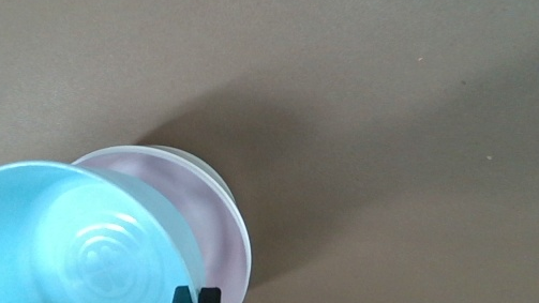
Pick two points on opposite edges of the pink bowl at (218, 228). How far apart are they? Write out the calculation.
Physical size ≈ 10.4 cm
Edge pixels: (123, 145), (249, 280)
Apparent size = sqrt((249 - 123)^2 + (280 - 145)^2) = 185 px
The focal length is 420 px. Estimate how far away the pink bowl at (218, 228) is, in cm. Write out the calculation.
Depth = focal length * physical size / apparent size = 420 * 10.4 / 185 = 23.6 cm
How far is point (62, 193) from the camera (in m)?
0.198
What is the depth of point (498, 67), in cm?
21.2
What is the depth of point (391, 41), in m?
0.216
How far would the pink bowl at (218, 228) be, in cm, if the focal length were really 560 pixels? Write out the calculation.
Depth = focal length * physical size / apparent size = 560 * 10.4 / 185 = 31.5 cm
